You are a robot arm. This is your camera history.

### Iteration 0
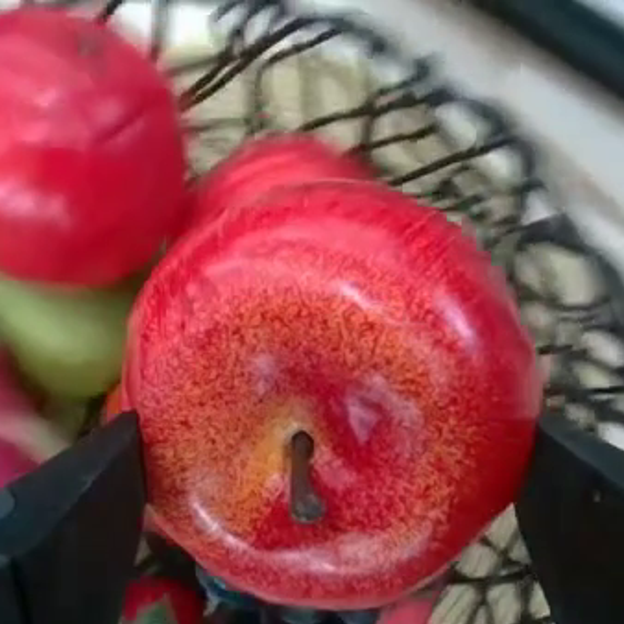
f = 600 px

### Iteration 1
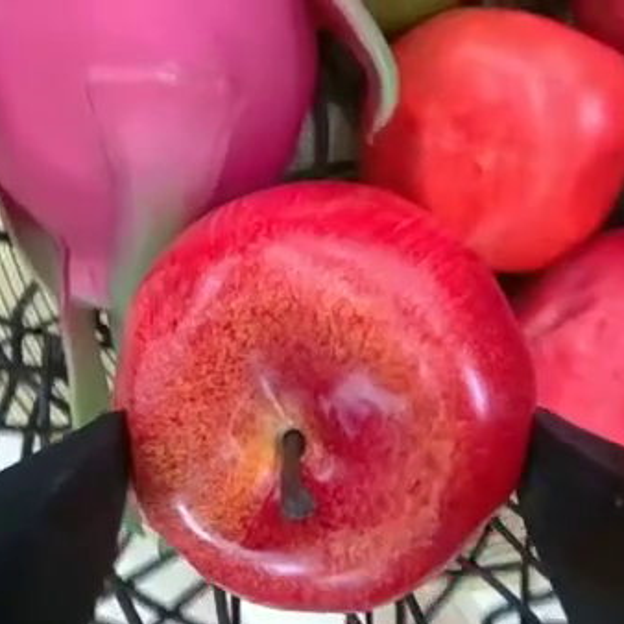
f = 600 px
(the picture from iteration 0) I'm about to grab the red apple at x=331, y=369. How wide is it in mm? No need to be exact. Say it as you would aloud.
Sixty-eight millimetres.
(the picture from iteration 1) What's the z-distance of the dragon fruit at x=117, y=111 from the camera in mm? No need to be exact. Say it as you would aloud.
One hundred eleven millimetres.
